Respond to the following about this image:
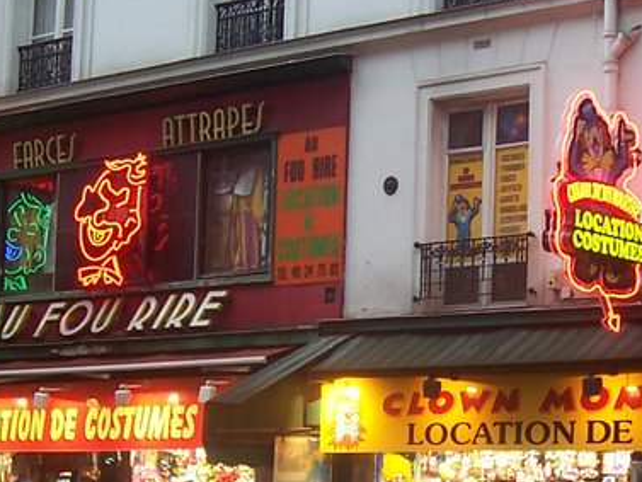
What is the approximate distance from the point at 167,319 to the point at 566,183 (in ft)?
21.1

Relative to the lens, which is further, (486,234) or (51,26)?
(51,26)

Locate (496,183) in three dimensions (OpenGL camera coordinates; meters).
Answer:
(1.75, 0.58, -14.98)

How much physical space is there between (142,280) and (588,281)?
6941 millimetres

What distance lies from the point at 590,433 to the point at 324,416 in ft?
9.61

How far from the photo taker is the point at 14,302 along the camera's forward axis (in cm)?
1926

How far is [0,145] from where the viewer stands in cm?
1975

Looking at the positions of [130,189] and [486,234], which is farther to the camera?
[130,189]

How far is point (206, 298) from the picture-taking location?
1707 cm

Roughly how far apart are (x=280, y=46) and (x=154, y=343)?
3.64 m

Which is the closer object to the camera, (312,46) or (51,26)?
(312,46)

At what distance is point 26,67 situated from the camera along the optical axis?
19875mm

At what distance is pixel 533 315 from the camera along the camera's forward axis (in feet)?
46.2

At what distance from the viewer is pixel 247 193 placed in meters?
17.2

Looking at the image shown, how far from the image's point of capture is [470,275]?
14.9 meters

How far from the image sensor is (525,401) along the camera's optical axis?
45.9 feet

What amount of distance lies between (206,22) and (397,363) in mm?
5477

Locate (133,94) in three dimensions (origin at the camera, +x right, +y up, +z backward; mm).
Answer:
(-2150, 1688, -18004)

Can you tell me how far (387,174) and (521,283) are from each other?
2027 mm

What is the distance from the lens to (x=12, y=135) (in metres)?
19.6

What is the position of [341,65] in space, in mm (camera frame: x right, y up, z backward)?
(229, 1844, -16098)
